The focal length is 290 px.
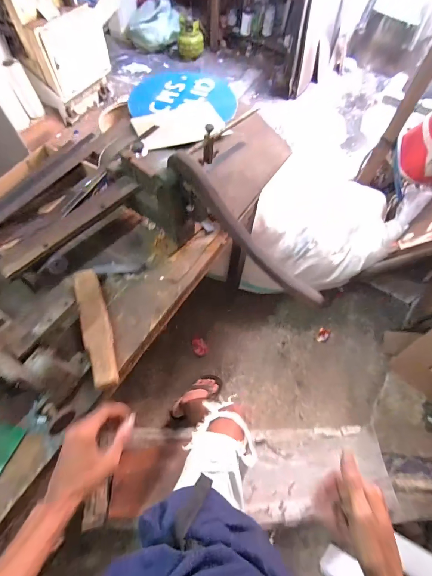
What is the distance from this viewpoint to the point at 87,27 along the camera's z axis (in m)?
1.935

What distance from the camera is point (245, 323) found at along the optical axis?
1509mm

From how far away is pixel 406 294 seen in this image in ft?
5.343

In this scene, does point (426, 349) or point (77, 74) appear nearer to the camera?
point (426, 349)

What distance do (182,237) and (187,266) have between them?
76mm

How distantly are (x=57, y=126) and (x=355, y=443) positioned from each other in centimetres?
274.6

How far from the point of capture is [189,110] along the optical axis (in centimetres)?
105.0

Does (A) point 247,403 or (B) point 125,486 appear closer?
(B) point 125,486

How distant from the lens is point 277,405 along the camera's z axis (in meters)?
1.351

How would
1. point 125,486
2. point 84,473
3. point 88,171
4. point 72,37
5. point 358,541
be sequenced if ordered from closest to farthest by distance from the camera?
point 358,541 → point 84,473 → point 88,171 → point 125,486 → point 72,37

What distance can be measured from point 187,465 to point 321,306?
122.8cm

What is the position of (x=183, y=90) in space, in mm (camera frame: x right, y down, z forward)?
(-127, -767, 1120)

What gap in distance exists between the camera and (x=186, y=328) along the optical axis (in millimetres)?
1411

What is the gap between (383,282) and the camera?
173.9 centimetres

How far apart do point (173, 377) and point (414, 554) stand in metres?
1.017

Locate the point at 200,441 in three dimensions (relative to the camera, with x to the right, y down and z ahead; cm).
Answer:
(-3.5, 33.4, 62.9)

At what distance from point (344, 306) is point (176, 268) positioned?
3.839 feet

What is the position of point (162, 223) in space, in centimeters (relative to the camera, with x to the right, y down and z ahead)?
(-13.9, -16.8, 74.8)

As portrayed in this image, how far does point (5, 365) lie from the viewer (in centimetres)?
45.6

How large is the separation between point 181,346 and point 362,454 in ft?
2.818

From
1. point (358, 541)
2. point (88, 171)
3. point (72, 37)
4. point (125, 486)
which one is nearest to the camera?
point (358, 541)

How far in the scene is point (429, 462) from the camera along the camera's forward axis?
1160mm
